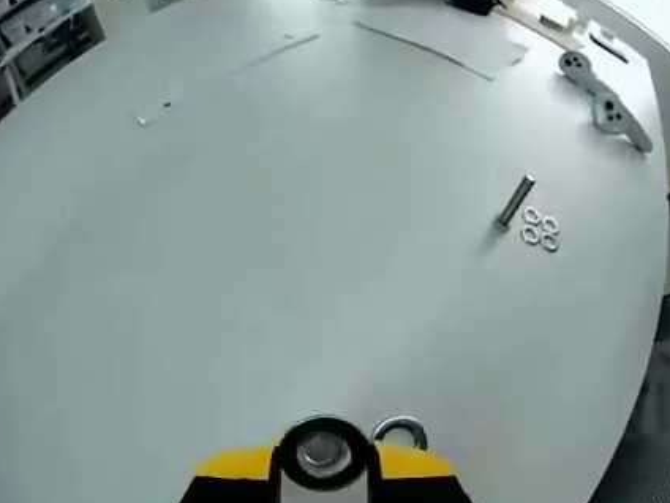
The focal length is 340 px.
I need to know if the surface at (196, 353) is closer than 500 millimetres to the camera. yes
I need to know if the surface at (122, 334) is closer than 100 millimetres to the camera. no
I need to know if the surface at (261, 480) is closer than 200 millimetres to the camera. yes
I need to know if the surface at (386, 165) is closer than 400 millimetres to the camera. yes
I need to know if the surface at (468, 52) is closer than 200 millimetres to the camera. no
